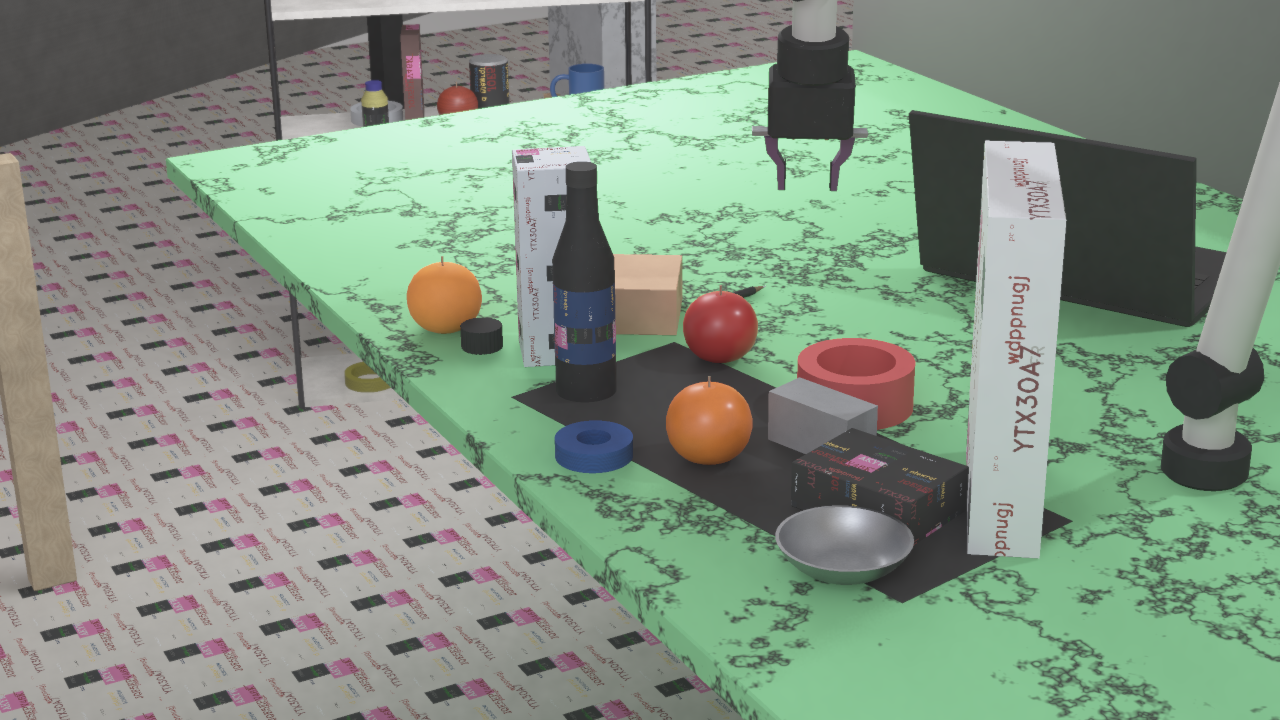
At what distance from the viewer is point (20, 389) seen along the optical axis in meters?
3.082

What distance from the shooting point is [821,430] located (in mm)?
1811

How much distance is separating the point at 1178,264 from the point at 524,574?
146.9 cm

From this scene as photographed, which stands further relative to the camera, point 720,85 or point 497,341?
point 720,85

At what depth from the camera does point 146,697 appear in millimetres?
2926

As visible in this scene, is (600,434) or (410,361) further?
(410,361)

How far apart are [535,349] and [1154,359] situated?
62.9cm

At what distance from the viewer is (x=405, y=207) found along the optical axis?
2.487 meters

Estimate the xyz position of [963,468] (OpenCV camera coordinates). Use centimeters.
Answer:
(27.7, 9.3, 170.8)

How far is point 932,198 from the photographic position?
219.9cm

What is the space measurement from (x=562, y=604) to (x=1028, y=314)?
1703 millimetres

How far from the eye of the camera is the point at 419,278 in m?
2.081

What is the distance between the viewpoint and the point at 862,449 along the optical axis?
1.744 m

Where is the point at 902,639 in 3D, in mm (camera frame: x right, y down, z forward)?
(202, 215, 1538)

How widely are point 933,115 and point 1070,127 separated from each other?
2.203 ft

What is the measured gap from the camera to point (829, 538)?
1669 mm

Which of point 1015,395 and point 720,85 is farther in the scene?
point 720,85
